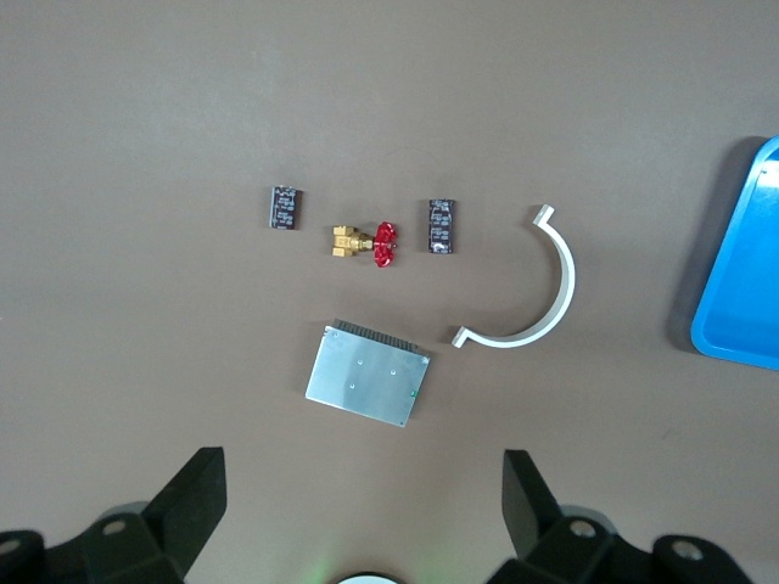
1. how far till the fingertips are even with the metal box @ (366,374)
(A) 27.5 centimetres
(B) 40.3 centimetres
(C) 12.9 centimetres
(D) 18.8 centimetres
B
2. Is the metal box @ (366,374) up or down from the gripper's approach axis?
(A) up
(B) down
B
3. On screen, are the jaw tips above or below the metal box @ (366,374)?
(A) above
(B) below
B
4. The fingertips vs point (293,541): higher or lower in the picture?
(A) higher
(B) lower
A
